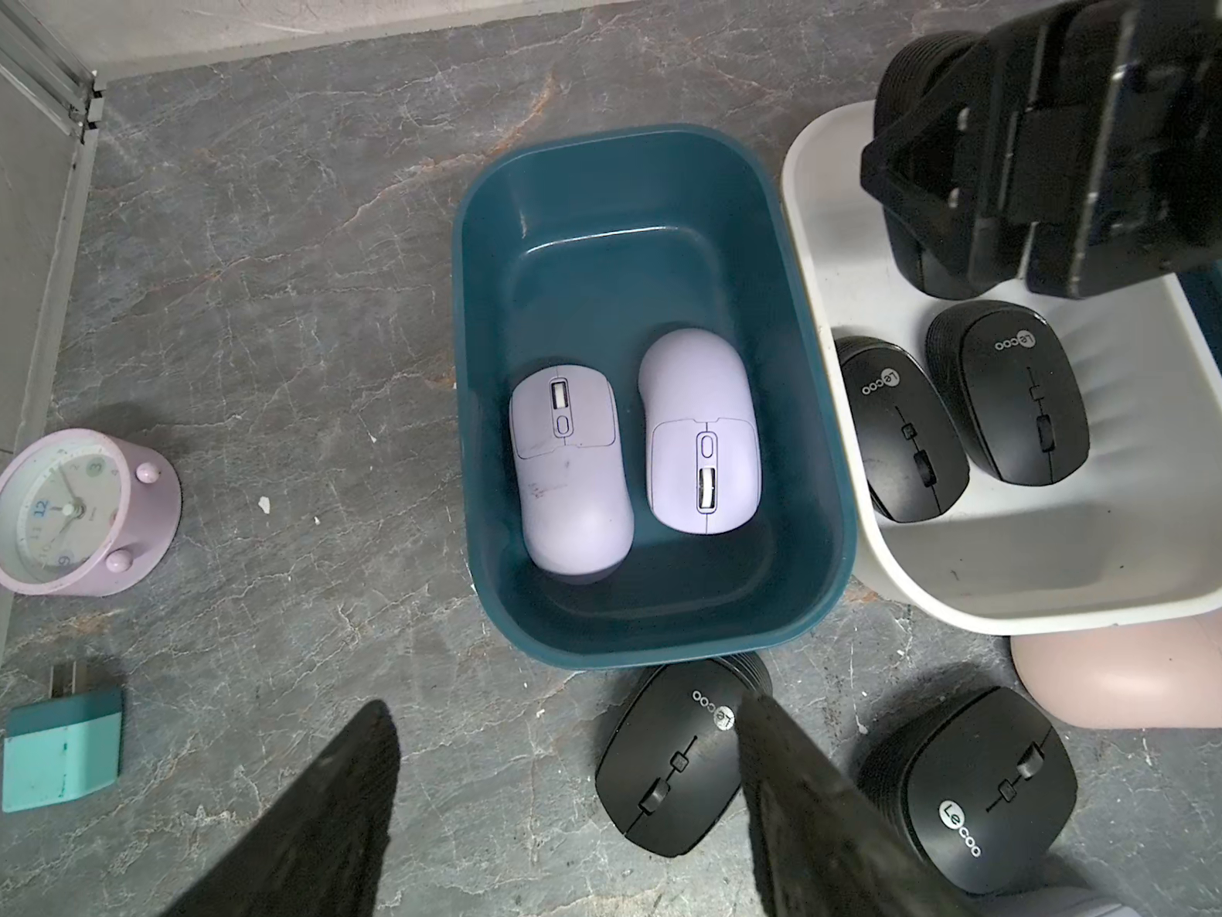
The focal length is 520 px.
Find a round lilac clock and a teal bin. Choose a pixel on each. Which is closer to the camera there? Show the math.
Round lilac clock: at (86, 497), depth ≈ 28.9 cm
Teal bin: at (623, 236), depth ≈ 32.6 cm
Compare the depths: 28.9 < 32.6
Closer: round lilac clock
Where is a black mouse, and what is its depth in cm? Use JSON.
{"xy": [994, 352], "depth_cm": 26.5}
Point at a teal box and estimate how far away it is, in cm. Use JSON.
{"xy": [61, 748], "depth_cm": 25.3}
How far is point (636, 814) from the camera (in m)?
0.23
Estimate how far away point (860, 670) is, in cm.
26.1
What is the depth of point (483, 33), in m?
0.39
